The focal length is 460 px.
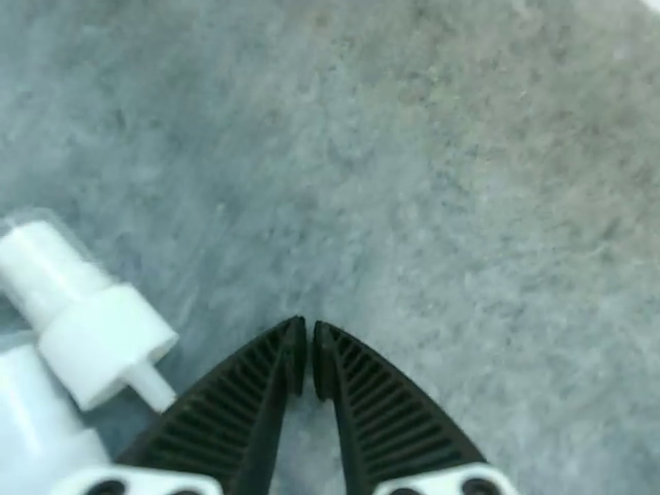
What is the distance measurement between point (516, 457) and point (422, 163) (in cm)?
8.5

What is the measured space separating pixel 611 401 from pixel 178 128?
0.14 meters

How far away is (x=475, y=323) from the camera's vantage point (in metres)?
0.13

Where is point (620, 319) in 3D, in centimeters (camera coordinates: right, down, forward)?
(8.3, 2.1, 14.0)

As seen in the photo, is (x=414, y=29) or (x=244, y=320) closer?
(x=244, y=320)

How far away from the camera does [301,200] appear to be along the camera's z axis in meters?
0.13

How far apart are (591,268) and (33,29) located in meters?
0.17

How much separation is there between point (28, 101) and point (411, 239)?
106mm

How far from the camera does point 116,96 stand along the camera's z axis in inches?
4.86

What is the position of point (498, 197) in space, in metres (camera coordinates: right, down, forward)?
(0.047, -0.015, 0.140)

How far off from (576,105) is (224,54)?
113 millimetres

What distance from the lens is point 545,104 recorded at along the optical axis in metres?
0.15

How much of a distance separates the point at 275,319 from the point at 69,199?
5.9 centimetres

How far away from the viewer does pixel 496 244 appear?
0.14 metres

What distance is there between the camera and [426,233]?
133 millimetres

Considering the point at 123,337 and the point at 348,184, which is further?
the point at 348,184

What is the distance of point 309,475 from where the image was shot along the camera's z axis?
0.11 meters

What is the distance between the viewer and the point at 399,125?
13.9cm

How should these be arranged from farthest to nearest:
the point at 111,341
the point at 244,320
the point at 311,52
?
the point at 311,52 → the point at 244,320 → the point at 111,341

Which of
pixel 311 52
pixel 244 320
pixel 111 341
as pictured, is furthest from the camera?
pixel 311 52

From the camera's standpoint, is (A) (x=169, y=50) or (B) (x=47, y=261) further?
(A) (x=169, y=50)

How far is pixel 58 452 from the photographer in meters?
0.09

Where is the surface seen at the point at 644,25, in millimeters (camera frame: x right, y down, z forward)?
(110, -81, 168)
